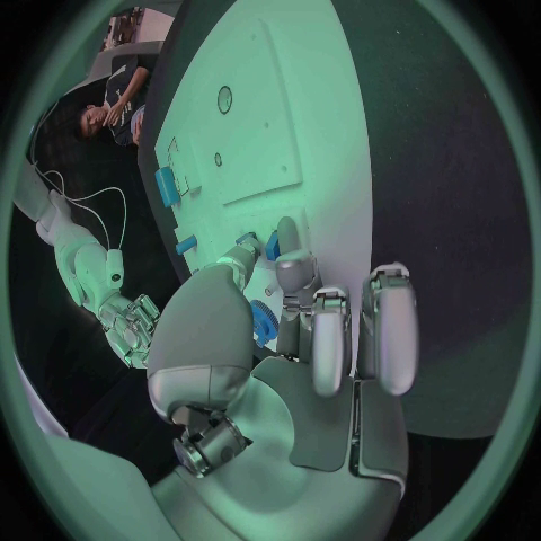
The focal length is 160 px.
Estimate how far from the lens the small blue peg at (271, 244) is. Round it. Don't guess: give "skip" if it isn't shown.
0.13 meters

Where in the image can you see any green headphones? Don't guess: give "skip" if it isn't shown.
skip

